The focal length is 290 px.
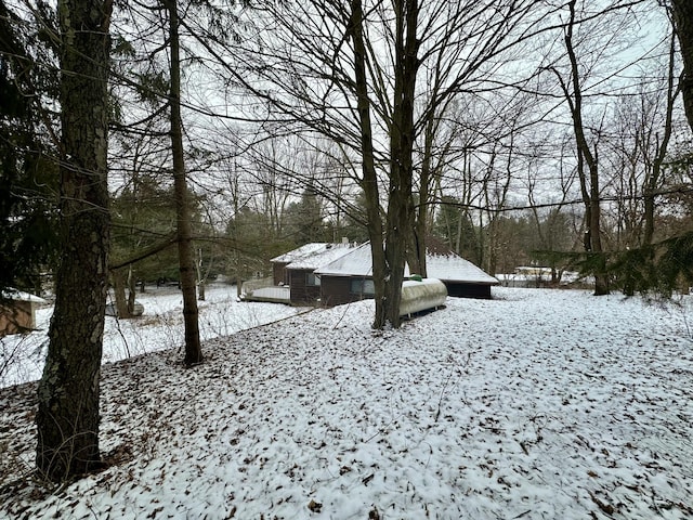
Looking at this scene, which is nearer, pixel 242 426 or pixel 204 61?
pixel 242 426

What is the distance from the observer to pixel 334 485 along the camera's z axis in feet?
7.42

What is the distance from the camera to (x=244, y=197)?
5.22 meters

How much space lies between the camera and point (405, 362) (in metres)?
4.52

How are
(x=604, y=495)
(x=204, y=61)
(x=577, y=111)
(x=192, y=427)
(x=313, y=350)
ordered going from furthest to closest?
(x=577, y=111), (x=313, y=350), (x=204, y=61), (x=192, y=427), (x=604, y=495)

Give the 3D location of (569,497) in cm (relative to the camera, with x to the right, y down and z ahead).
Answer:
(150, 160, 198)

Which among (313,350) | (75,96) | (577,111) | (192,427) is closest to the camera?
(75,96)

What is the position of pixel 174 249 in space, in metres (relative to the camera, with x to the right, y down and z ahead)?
(-4.65, -0.28, 7.95)

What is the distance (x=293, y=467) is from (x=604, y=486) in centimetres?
231

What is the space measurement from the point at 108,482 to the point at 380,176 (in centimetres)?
676

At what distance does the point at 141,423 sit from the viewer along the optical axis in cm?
344

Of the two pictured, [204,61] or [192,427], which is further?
[204,61]

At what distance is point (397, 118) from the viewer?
5969 millimetres

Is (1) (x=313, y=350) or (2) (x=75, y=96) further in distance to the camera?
(1) (x=313, y=350)

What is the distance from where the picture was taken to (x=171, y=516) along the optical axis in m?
2.10

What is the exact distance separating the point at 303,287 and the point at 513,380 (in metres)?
16.4

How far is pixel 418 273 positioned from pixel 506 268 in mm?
19251

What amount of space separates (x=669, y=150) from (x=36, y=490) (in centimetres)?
1624

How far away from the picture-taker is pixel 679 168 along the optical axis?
12.9 feet

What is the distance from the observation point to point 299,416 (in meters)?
3.25

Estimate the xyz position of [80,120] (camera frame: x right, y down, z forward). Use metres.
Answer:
(-2.35, -1.23, 2.60)

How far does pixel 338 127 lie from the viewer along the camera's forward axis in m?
5.25

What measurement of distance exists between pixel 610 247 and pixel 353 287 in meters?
15.0
